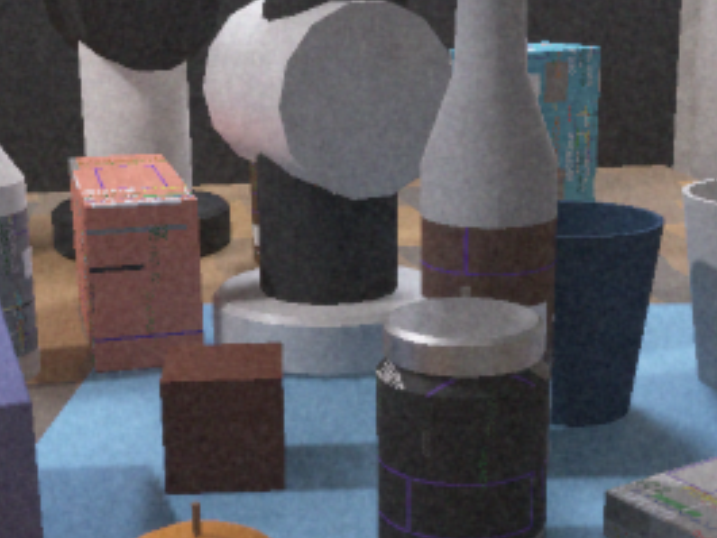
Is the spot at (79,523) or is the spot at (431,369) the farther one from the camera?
the spot at (79,523)
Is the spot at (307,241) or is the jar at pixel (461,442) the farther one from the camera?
the spot at (307,241)
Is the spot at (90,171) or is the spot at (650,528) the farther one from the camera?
the spot at (90,171)
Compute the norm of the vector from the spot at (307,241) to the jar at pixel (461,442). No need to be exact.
11 inches
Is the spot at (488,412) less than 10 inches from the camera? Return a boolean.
false
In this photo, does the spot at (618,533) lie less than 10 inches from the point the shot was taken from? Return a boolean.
false
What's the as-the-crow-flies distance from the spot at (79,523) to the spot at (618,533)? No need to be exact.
9 inches
